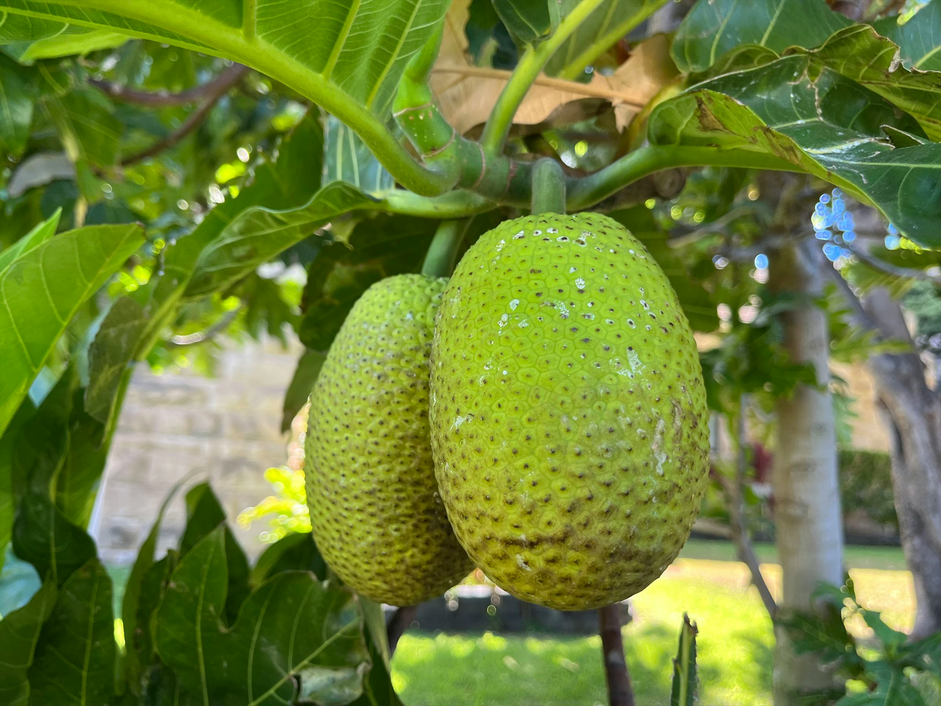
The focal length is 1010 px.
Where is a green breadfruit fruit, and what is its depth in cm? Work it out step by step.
Location: (566, 411)
Edge pixels: (547, 214), (586, 606)
Size in the image = √((586 - 547)² + (606 - 214)²) = 394 px
Physical size ≈ 17.9 cm
Distance from the camera = focal length × physical size / size in the image = 1010 × 17.9 / 394 = 45.9 cm
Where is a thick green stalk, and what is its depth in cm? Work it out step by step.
Location: (661, 162)
Edge pixels: (568, 184), (792, 164)
Size in the image = √((792 - 568)² + (184 - 164)²) = 225 px
Physical size ≈ 11.8 cm
Distance from the camera = focal length × physical size / size in the image = 1010 × 11.8 / 225 = 53.0 cm
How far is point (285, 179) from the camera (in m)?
0.685
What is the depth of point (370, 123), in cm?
49.5
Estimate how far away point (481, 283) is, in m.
0.485
